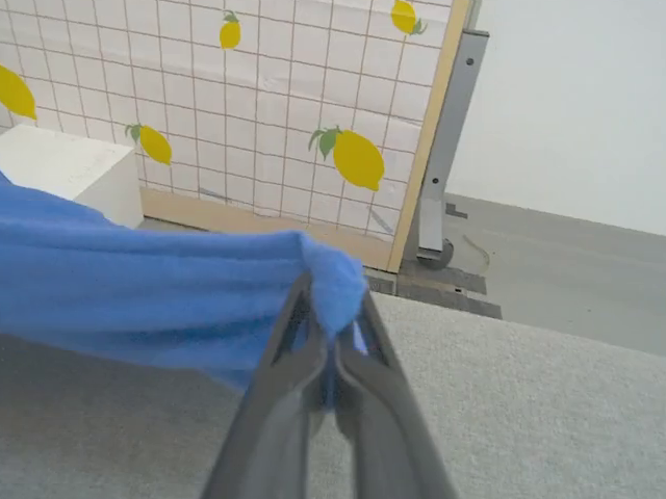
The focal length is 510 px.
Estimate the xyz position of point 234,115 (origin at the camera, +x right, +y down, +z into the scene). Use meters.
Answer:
(-0.149, -0.203, 0.773)

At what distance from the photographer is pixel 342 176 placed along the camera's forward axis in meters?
0.80

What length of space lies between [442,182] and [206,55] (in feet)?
1.48

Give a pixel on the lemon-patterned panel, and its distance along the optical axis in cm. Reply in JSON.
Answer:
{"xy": [186, 23], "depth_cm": 70.1}

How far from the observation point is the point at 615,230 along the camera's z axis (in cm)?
95.5

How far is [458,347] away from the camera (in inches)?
11.62

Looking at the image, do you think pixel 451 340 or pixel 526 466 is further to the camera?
pixel 451 340

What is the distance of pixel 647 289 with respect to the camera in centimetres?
96.2

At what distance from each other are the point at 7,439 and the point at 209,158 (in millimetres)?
668

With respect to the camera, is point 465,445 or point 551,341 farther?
point 551,341

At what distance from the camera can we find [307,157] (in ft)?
2.60

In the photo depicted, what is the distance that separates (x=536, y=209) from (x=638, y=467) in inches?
30.29

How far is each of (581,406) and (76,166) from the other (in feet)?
2.49

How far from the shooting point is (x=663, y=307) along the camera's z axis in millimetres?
931

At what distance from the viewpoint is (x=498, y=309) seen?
863 mm

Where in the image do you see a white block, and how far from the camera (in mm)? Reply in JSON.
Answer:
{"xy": [71, 169], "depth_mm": 764}

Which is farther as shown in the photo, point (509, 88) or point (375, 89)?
point (509, 88)

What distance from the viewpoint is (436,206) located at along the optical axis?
3.041ft

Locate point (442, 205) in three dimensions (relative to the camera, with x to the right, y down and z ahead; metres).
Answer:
(0.199, -0.079, 0.940)
